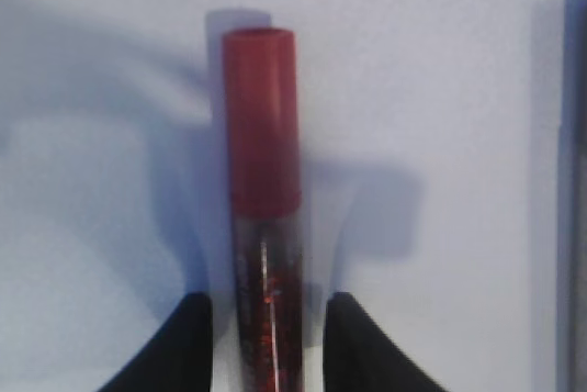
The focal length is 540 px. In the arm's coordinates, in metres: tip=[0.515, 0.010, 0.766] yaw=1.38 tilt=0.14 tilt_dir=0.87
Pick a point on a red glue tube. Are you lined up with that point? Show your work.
Red glue tube: at (266, 262)
Spot straight below the gripper: (268, 331)
Offset right in the image ≈ -0.002 m
Offset up in the image ≈ 0.024 m
Image right, in the arm's axes = (cos(yaw), sin(yaw)) = (cos(1.38), sin(1.38)) = (0.190, 0.982)
Image up, in the arm's axes = (-sin(yaw), cos(yaw)) = (-0.982, 0.190)
Move = offset right × image right + offset up × image up = -0.002 × (0.190, 0.982) + 0.024 × (-0.982, 0.190) = (-0.024, 0.003) m
Target = tip + move = (0.515, 0.010) + (-0.024, 0.003) = (0.491, 0.013) m
Distance to move = √((-0.024)² + 0.003²) = 0.024 m
Lined up (within 0.02 m)? 0.024 ≥ 0.02, so no
